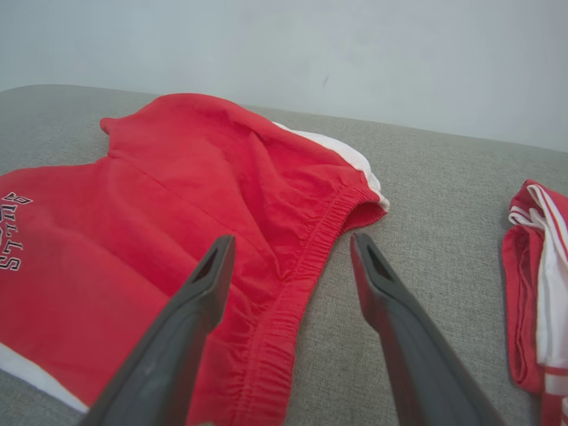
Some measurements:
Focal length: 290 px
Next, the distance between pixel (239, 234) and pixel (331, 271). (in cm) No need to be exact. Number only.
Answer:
6
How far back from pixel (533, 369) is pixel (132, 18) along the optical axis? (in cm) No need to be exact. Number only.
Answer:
42
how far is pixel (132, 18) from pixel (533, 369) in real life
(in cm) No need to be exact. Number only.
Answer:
74
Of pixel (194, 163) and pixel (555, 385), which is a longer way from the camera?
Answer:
pixel (194, 163)
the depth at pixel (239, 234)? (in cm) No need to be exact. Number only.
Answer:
18
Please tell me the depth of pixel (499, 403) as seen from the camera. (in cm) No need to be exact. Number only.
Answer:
13
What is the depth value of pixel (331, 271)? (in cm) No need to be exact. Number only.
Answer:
19
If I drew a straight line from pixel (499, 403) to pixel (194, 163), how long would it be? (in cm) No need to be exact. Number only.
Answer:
24
